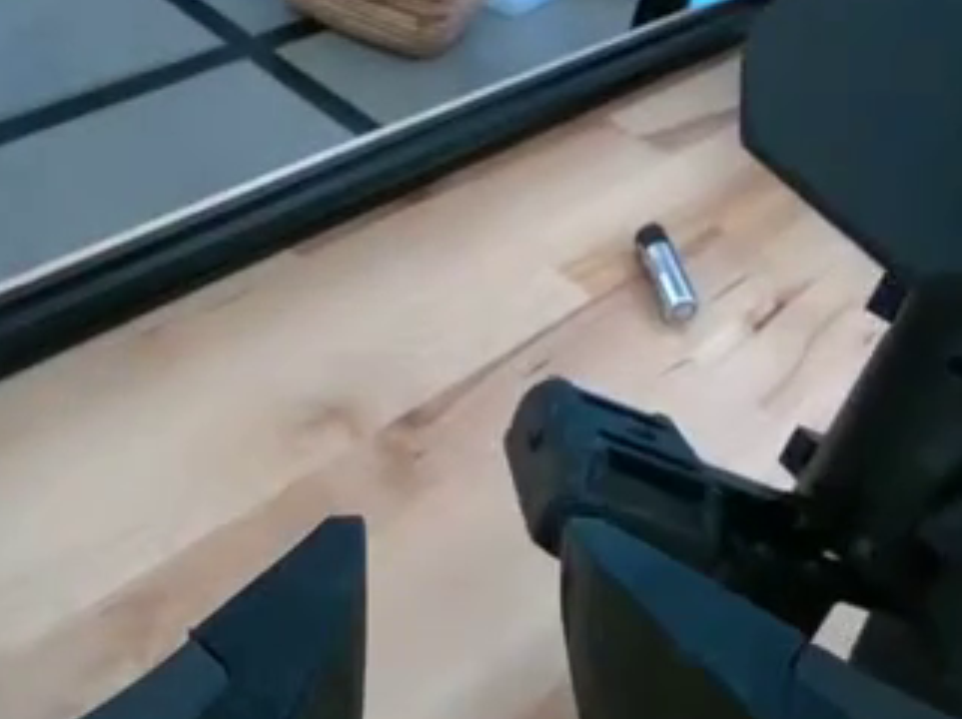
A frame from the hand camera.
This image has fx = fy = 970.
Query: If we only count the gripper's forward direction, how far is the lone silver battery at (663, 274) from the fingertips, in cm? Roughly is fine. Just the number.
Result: 30
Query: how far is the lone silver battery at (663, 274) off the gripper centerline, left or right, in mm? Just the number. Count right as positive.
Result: 107
